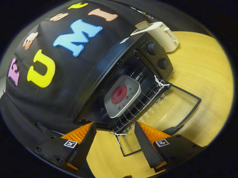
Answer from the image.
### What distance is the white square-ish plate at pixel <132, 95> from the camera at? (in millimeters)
219 mm

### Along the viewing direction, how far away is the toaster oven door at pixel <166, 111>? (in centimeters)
19.1 cm

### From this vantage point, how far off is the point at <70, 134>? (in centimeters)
7.7 cm

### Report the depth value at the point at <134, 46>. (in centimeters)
15.1 cm

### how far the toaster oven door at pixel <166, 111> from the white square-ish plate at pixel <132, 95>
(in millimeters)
115 mm

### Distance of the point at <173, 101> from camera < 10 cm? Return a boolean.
False

